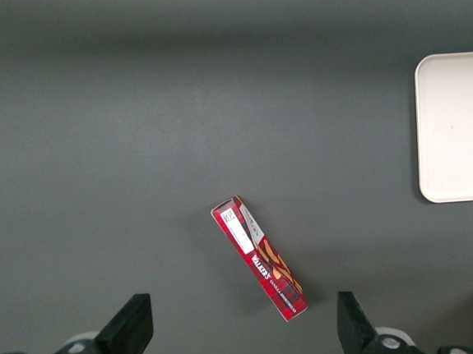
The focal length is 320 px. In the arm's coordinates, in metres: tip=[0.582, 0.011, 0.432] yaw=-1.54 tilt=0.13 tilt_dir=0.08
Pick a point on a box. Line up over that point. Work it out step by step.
Box: at (233, 217)
Going straight down, the gripper lands at: (259, 211)
Gap right in the picture ~ -0.039 m
Gap up in the picture ~ 0.002 m
Picture right, in the arm's axes = (cos(yaw), sin(yaw)) = (cos(-1.54), sin(-1.54)) = (0.031, -1.000)
Picture up, in the arm's axes = (-sin(yaw), cos(yaw)) = (1.000, 0.031)
Move = gap right * picture right + gap up * picture up = -0.039 * (0.031, -1.000) + 0.002 * (1.000, 0.031) = (0.001, 0.039) m
Goal = tip + move = (0.582, 0.011) + (0.001, 0.039) = (0.583, 0.050) m
Length of the move = sqrt(0.001**2 + 0.039**2) = 0.039 m
Lined up already (within 0.02 m)? 0.039 >= 0.02, so no
